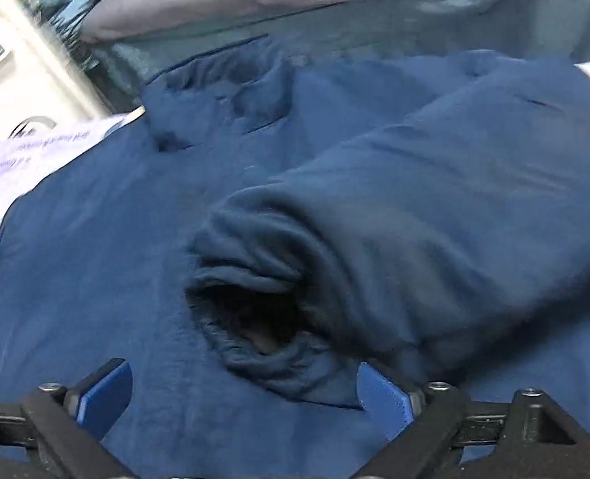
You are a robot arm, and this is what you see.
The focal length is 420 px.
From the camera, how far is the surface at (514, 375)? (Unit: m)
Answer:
0.170 m
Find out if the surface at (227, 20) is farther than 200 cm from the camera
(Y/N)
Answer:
N
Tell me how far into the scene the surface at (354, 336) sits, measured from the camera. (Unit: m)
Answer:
0.182 m
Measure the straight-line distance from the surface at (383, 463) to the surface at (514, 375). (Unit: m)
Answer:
0.142 m
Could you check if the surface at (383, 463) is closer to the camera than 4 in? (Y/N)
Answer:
Y
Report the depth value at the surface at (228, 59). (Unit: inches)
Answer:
16.0 in
